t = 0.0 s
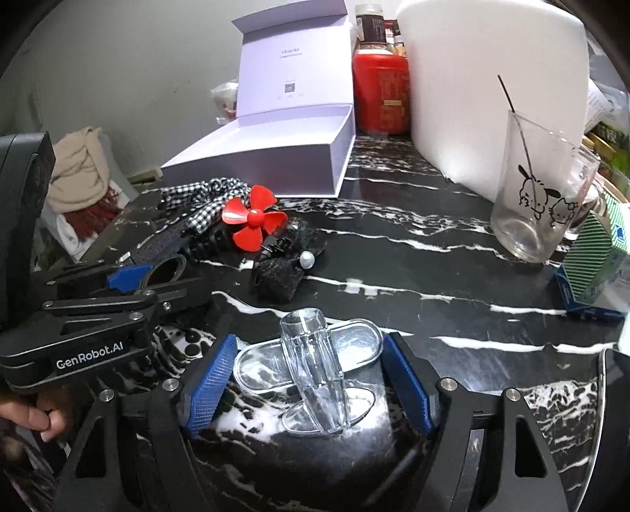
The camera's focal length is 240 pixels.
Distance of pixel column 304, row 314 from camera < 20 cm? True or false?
True.
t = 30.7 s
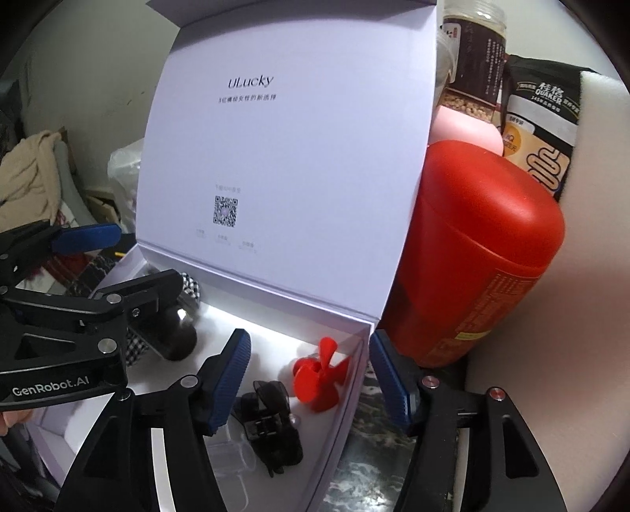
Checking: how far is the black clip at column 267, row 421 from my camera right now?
Around 12.5 cm.
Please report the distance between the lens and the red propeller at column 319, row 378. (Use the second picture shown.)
About 14.9 cm from the camera.
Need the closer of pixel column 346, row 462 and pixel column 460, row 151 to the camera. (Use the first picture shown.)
Pixel column 346, row 462.
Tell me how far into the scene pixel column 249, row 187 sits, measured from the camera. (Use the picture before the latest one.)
Maybe 25.0 cm.
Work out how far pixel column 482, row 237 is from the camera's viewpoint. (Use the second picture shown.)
It's 8.7 cm away.
